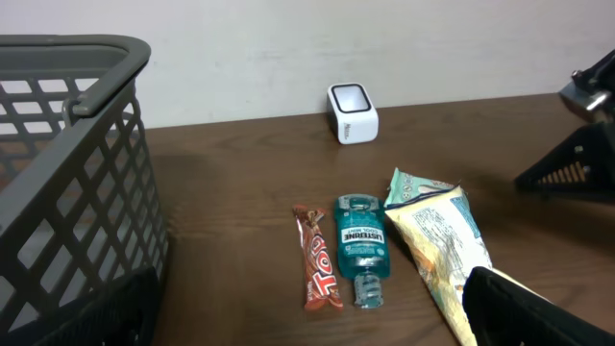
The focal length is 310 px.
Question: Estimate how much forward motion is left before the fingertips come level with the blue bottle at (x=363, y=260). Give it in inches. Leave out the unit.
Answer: 9.3

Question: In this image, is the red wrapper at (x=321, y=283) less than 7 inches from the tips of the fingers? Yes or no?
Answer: no

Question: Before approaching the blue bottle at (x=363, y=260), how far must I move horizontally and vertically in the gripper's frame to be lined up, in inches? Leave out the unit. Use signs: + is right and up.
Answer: 2.7, -7.9

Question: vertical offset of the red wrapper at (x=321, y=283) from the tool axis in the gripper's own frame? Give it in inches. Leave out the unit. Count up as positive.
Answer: -8.4

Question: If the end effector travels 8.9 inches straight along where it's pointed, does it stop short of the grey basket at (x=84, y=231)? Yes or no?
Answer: no

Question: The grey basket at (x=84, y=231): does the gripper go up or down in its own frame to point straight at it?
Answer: down

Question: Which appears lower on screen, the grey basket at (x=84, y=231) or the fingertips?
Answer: the fingertips

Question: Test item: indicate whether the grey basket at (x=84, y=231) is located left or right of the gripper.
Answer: left

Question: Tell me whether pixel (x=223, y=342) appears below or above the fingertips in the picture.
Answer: below

